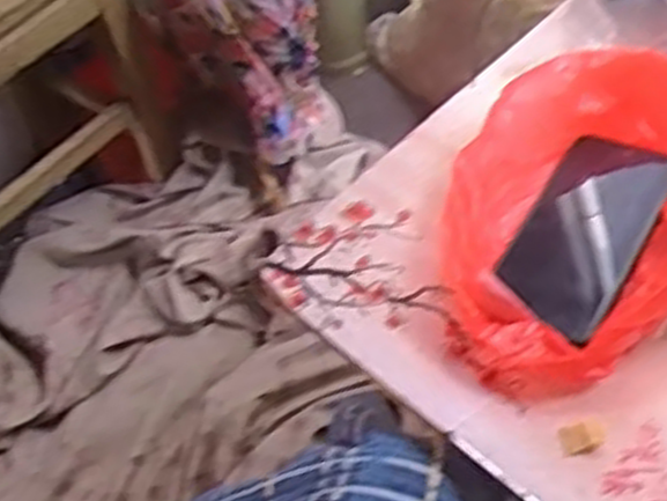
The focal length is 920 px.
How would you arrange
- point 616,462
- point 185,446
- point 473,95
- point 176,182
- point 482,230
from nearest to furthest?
1. point 616,462
2. point 482,230
3. point 473,95
4. point 185,446
5. point 176,182

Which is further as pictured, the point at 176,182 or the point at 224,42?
the point at 176,182

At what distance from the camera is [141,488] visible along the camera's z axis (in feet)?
3.19

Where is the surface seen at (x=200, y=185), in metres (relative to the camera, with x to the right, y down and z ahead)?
(-0.161, -0.080, 1.147)

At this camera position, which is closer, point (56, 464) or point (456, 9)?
point (56, 464)

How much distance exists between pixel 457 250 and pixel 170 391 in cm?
54.3

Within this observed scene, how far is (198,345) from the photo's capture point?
105.7 cm

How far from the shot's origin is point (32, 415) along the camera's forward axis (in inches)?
42.36

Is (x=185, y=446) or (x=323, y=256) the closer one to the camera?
(x=323, y=256)

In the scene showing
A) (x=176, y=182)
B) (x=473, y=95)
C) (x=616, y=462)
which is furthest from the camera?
(x=176, y=182)

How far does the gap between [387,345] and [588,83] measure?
0.23 m

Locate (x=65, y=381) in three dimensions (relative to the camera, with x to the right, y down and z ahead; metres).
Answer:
(-0.296, 0.143, 1.078)

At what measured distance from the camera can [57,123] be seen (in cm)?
124.5

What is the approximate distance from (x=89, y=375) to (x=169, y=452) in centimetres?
15.5

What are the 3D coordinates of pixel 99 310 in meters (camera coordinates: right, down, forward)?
(-0.270, 0.068, 1.119)

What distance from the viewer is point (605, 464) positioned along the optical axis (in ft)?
1.69

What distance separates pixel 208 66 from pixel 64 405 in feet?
1.37

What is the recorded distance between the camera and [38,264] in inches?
45.33

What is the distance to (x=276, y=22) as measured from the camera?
3.309 ft

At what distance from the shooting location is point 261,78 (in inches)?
40.87

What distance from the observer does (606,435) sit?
0.52 m

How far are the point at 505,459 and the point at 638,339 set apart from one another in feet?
0.33

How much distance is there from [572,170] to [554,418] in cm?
19.9
